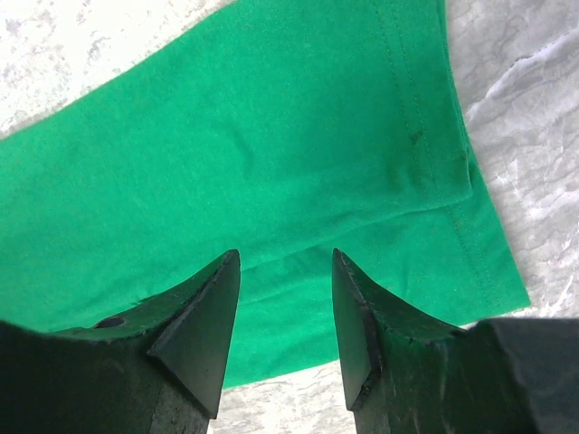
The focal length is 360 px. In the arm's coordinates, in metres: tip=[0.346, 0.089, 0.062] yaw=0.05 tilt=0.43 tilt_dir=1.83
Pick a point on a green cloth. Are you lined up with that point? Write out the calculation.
Green cloth: at (292, 131)
Spot straight below the gripper: (296, 210)
Gap right in the picture ≈ -0.002 m
Gap up in the picture ≈ 0.042 m
Picture right, in the arm's axes = (cos(yaw), sin(yaw)) = (cos(0.05), sin(0.05)) = (0.999, 0.050)
Picture up, in the arm's axes = (-sin(yaw), cos(yaw)) = (-0.050, 0.999)
Move = gap right × picture right + gap up × picture up = -0.002 × (0.999, 0.050) + 0.042 × (-0.050, 0.999) = (-0.004, 0.042) m
Target = tip + move = (0.346, 0.089) + (-0.004, 0.042) = (0.342, 0.131) m
Distance to move = √((-0.004)² + 0.042²) = 0.042 m
Lined up (within 0.02 m)? 0.042 ≥ 0.02, so no
